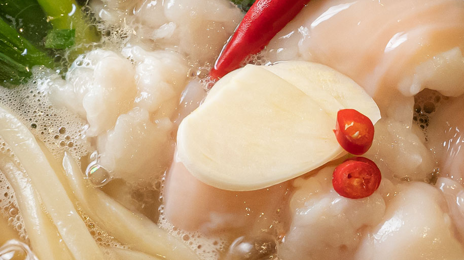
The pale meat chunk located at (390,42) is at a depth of 0.185 m.
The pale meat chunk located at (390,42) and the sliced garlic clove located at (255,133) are 0.038 m apart.
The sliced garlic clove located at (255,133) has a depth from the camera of 0.173 m.
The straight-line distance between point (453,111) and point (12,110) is 0.106 m.
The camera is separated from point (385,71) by 0.184 m.
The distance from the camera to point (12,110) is 0.196 m.
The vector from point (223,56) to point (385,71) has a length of 0.039 m.
